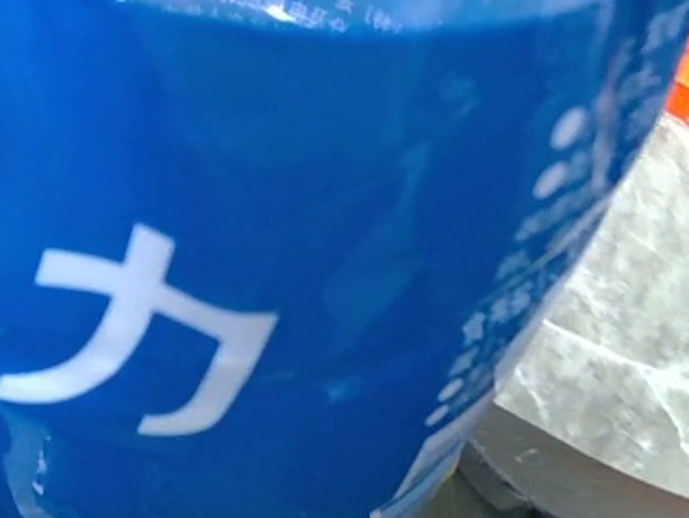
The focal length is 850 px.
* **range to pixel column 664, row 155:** 0.353m
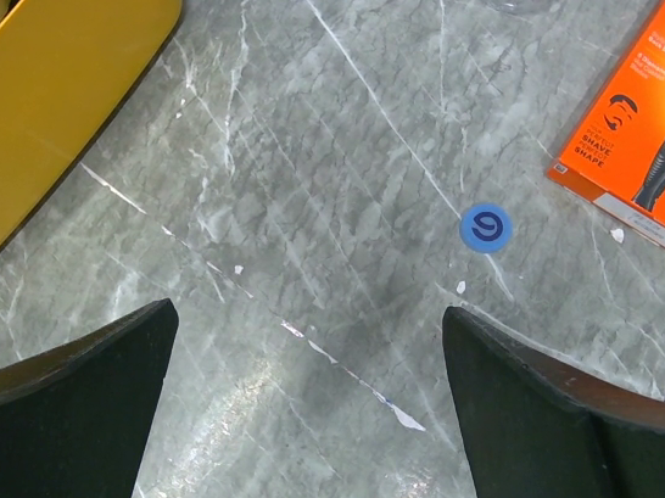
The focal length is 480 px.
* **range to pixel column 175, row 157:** 0.330m
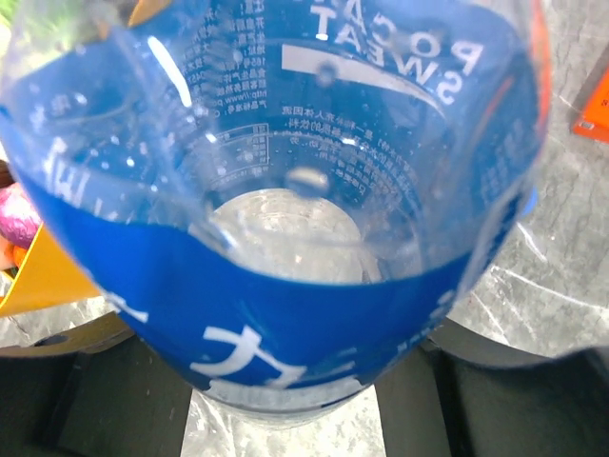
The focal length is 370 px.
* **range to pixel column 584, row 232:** 0.236m
